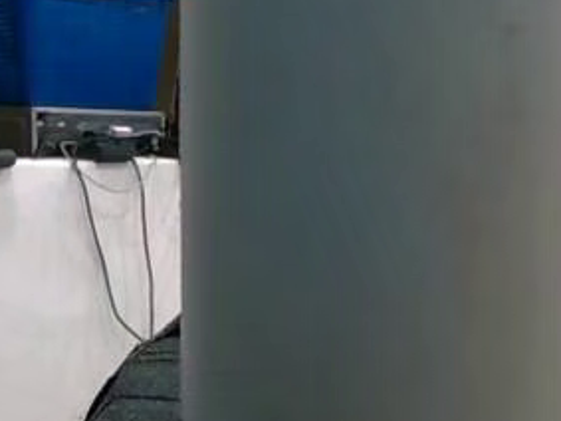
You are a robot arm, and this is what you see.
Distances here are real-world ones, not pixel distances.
* **pixel (224, 179) / pixel (328, 175) distance:** 0.8 cm
* **pixel (240, 237) depth:** 6.0 cm
* **camera range to pixel (391, 90):** 5.6 cm
